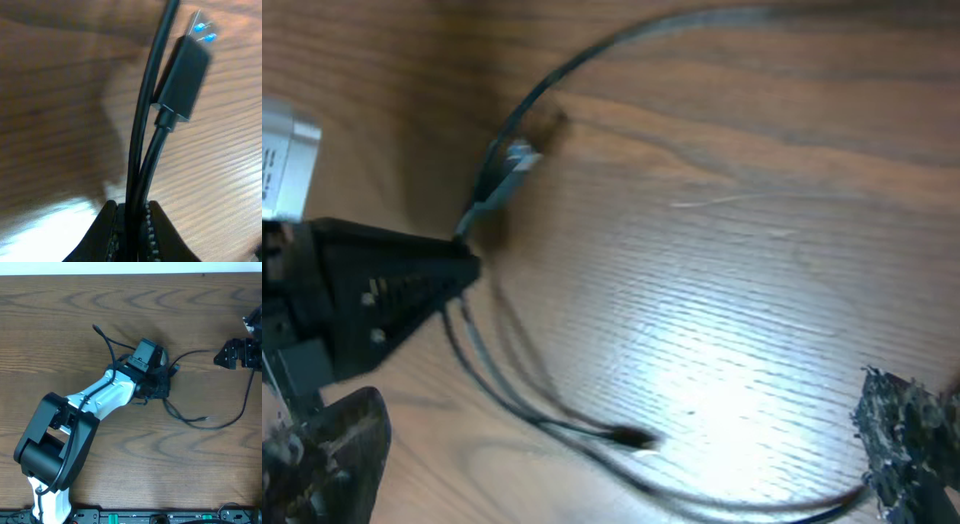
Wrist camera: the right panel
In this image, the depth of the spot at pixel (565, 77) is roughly 243 mm.
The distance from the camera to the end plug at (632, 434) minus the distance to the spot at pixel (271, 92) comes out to -107 mm.
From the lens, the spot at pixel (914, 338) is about 189 mm away.
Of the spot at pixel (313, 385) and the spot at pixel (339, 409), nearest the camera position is the spot at pixel (339, 409).
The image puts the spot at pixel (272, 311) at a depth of 192 mm.
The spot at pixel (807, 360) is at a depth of 211 mm.
